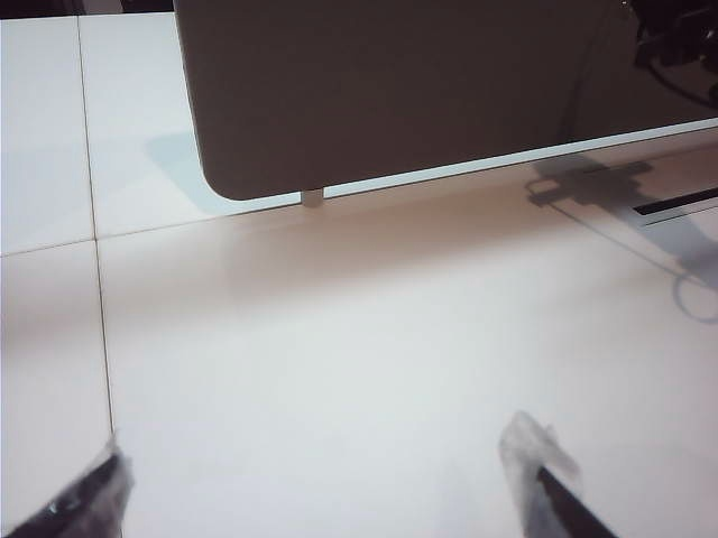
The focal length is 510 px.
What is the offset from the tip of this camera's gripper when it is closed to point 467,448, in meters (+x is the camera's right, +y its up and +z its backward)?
(0.071, -0.073, -0.223)

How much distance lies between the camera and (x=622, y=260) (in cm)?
47.7

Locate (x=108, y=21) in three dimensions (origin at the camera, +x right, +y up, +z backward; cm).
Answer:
(-47.6, 45.5, -93.4)

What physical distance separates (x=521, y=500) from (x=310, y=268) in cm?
24.2

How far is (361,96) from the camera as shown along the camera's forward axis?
45.3 centimetres

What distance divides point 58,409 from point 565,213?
477 mm

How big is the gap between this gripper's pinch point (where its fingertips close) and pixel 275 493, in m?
0.219

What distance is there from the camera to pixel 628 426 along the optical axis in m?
0.338

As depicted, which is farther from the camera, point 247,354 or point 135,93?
point 135,93

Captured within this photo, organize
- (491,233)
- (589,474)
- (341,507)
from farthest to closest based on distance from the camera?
(491,233) → (589,474) → (341,507)

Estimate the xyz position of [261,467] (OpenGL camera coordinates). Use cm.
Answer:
(-6.3, -11.6, -30.1)

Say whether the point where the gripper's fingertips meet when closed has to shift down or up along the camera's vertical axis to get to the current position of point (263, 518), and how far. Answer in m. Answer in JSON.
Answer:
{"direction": "down", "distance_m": 0.097}

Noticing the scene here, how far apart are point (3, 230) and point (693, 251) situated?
64.0 centimetres

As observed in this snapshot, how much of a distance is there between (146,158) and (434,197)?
0.321 metres

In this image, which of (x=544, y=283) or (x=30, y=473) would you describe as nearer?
(x=30, y=473)

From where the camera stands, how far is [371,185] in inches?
21.78

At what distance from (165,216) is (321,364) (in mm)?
234

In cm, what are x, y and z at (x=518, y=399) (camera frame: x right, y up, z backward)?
(10.3, -8.8, -34.9)

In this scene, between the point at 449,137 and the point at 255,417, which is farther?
the point at 449,137

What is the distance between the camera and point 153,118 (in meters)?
0.643

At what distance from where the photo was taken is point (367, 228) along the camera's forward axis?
49.2 cm

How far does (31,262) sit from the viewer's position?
0.424 metres

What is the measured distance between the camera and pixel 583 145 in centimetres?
65.8

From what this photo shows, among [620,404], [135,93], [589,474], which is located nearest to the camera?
[589,474]

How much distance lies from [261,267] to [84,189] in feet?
0.721

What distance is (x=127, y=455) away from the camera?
30.2 cm

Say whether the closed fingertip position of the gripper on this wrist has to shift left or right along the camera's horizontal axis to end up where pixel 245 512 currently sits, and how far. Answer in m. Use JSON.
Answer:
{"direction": "left", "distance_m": 0.058}
